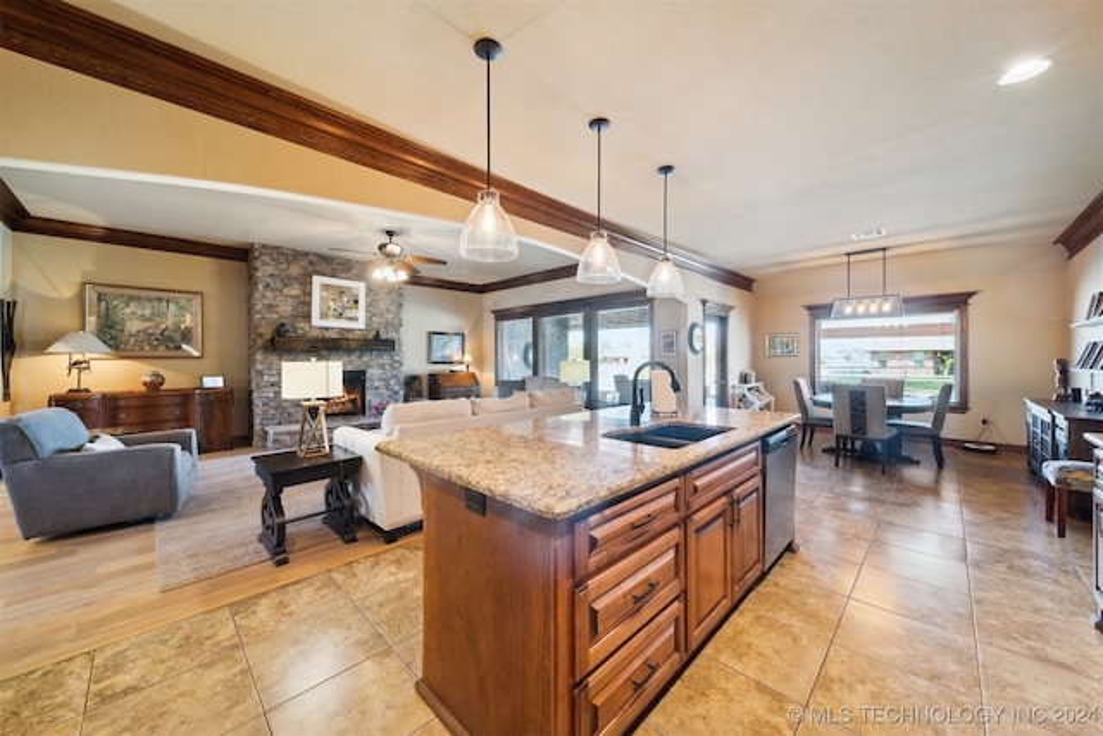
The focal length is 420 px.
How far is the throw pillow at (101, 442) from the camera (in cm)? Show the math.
Edges: (82, 448), (124, 444)
True span ≈ 35.0 cm
Span in pixels = √((124 − 82)² + (448 − 444)²) = 42 px
Distance from the camera = focal length × true span ÷ span in pixels = 420 × 35.0 ÷ 42 = 350.0 cm
